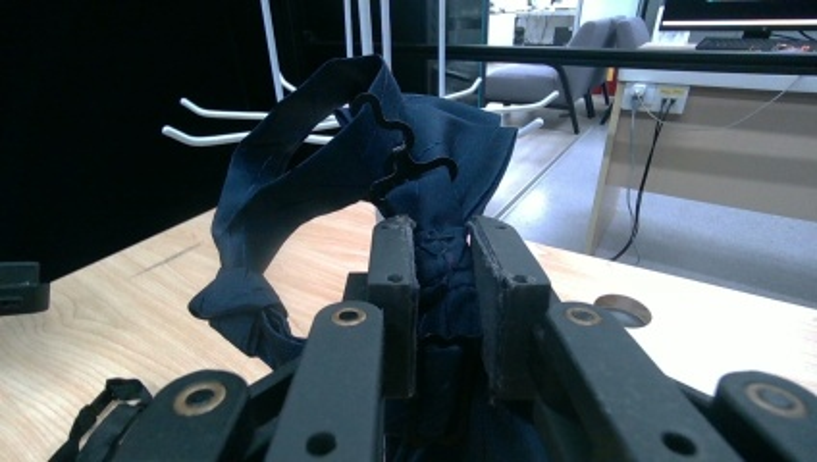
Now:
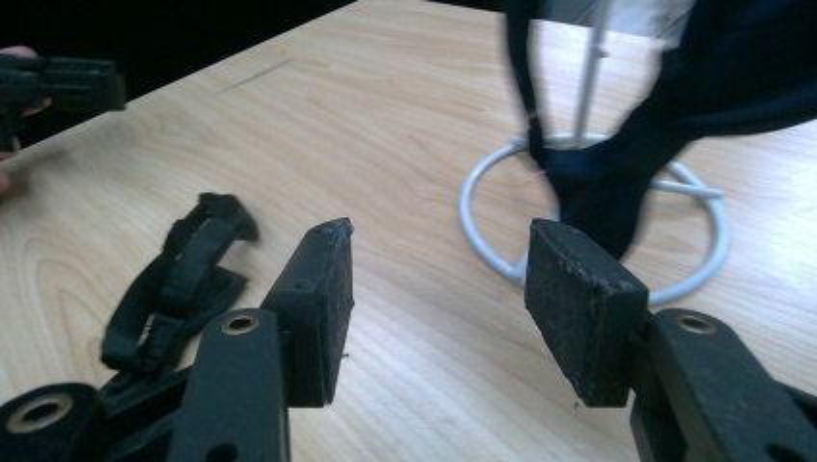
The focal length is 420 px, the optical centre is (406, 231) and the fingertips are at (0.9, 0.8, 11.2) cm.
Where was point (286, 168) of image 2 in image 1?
[185, 349]
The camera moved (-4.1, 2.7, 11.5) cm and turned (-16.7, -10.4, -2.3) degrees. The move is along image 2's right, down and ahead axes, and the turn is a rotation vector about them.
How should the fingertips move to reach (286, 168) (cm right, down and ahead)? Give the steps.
Same point in image 1: (185, 349)
Lens distortion: small
Corrected for the turn = (185, 349) rotated by (16.7, 10.4, 2.3) degrees = (279, 213)
Parallax in y = 213 - 168 = 45 px
Pixels from centre = 213 - 231 = -18 px
Depth = (focal length * move down - pixels from centre * move ahead) / parallax = (420 * 2.7 - (-18) * 11.5) / 45 = (1134 - (-207)) / 45 = 1341 / 45 = 29.8 cm
Right of the camera = (x - centre x) * depth / focal length = (286 - 406) * 29.8 / 420 = -8.5 cm
Down from the camera = (y - centre y) * depth / focal length = (168 - 231) * 29.8 / 420 = -4.5 cm
From the fingertips = (right, down, depth) - fingertips = (-8.5, -4.5, 29.8) - (0.9, 0.8, 11.2) = (-9.4, -5.3, 18.6) cm
Would closing now pinch that exact spot? no
